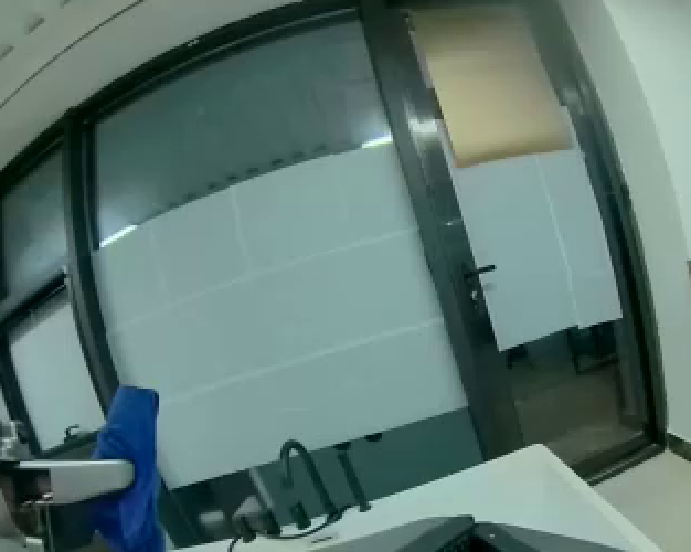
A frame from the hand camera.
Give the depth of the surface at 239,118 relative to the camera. about 5.0 feet
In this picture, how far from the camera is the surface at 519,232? about 4.1 feet
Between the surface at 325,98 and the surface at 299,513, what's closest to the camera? the surface at 299,513
